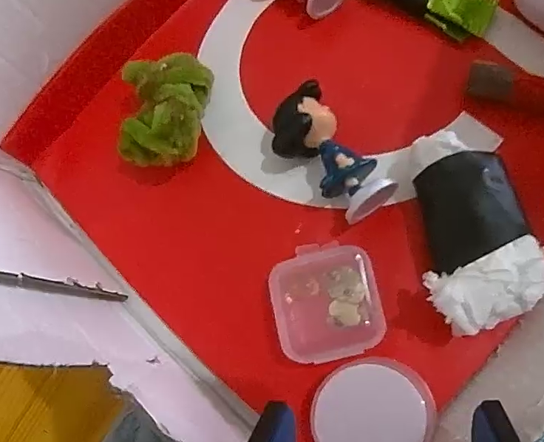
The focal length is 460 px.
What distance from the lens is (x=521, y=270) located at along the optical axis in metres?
0.155

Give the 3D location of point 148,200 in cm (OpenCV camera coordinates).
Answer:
(-6.1, -1.1, 22.0)

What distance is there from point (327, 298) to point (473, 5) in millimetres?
158

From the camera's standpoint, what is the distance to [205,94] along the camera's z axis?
21.1cm

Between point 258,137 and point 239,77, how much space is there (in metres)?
0.037

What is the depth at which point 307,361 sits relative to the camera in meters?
0.188

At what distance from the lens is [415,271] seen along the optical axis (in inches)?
7.38

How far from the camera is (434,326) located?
18.1cm

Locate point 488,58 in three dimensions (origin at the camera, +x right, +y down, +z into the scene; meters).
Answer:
(0.102, -0.085, 0.198)

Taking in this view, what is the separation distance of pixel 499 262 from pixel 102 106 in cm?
22.0

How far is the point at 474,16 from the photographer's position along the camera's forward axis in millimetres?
191

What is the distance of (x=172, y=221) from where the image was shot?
213mm

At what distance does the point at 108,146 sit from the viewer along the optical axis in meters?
0.236

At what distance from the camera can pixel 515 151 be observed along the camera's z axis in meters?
0.186

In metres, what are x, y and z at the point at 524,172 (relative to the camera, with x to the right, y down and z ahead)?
(0.113, -0.025, 0.184)

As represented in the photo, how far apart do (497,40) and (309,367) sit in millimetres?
185

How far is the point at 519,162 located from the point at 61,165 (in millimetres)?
241
